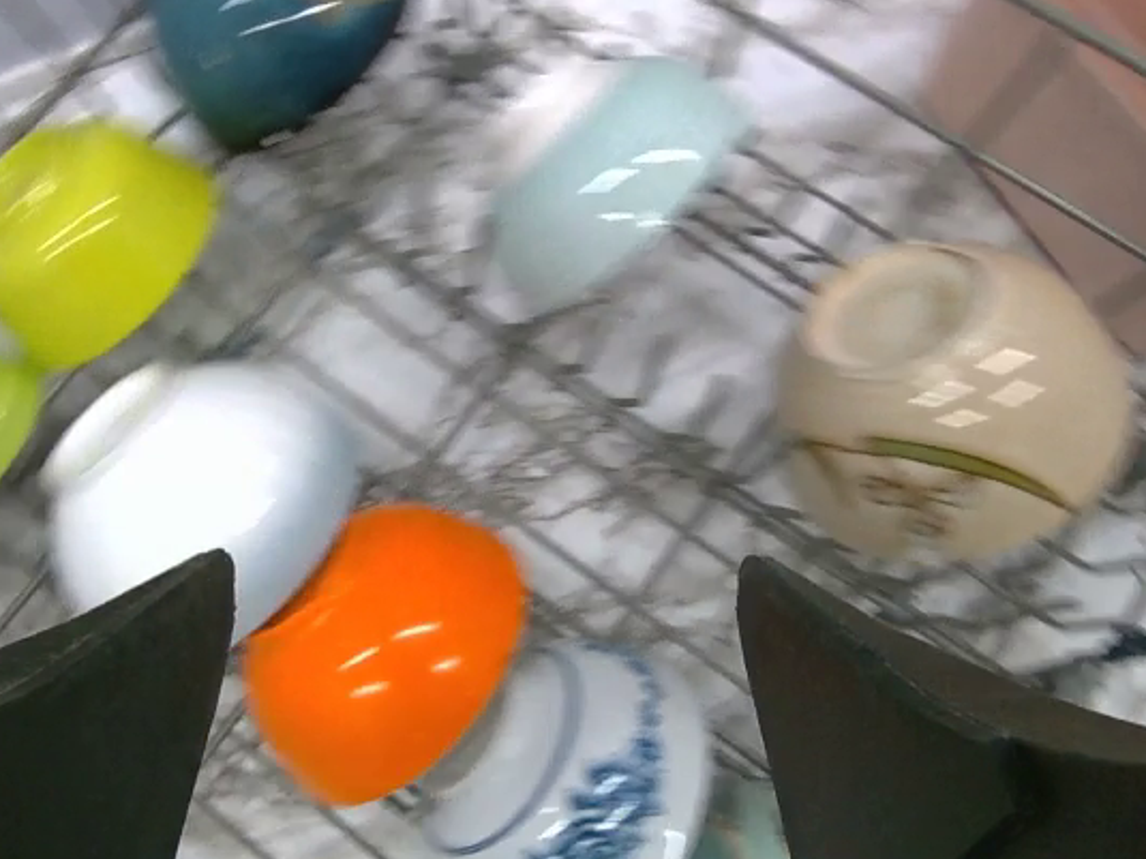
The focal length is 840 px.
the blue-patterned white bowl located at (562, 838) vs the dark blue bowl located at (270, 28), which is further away I'd go with the dark blue bowl.
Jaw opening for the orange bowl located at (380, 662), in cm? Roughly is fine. Probably around 7 centimetres.
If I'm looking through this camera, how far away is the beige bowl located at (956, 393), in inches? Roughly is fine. I'd say 10 inches.
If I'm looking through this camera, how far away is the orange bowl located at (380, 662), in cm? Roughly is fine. The depth is 27 centimetres.
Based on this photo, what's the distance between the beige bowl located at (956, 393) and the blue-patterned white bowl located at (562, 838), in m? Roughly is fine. Roughly 0.18 metres in a straight line.
